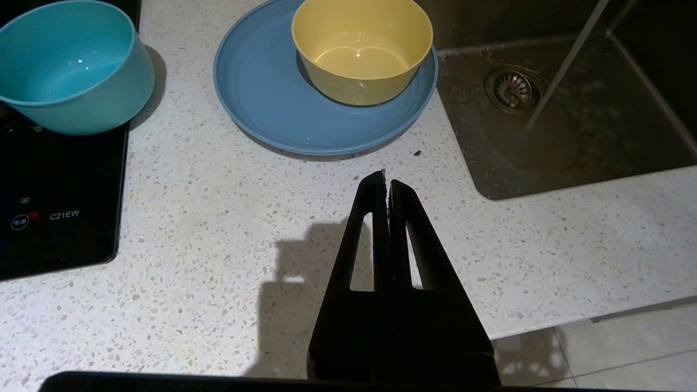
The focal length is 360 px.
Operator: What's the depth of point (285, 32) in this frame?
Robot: 35.3 cm
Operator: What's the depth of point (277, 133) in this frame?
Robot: 30.4 cm
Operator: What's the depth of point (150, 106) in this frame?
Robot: 31.8 cm
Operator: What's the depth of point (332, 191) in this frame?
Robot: 29.0 cm
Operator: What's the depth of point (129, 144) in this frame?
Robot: 30.2 cm
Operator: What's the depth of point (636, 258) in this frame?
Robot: 27.1 cm
